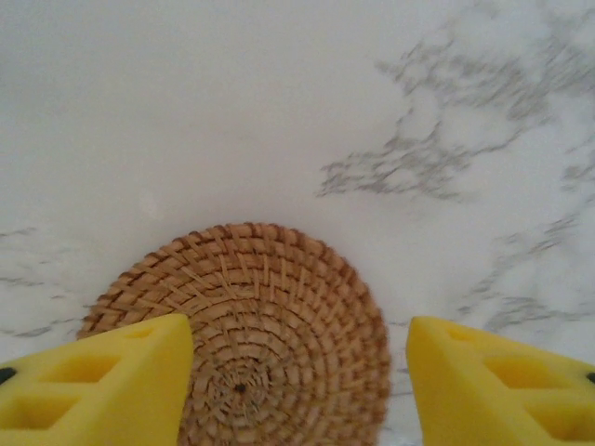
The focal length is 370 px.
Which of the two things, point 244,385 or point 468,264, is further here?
point 468,264

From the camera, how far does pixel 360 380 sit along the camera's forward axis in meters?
0.131

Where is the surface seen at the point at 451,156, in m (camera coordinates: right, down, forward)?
(0.064, -0.027, 0.149)

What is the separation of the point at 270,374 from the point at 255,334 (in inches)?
0.59

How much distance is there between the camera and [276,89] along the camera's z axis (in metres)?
0.131

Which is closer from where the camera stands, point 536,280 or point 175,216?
point 175,216

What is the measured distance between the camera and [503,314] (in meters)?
0.152

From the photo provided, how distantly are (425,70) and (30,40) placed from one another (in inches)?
5.51

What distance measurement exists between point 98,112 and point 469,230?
145 mm

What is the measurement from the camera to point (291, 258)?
12.5cm

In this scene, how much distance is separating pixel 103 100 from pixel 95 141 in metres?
0.014

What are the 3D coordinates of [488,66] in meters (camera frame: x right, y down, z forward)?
(0.083, -0.067, 0.156)

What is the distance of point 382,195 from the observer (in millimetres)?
140

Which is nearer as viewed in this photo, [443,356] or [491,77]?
[443,356]

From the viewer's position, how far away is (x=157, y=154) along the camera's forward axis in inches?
4.71

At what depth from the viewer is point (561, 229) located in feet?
0.533

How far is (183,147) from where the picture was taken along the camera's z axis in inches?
4.80

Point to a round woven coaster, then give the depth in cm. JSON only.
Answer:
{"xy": [244, 339], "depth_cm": 12.1}
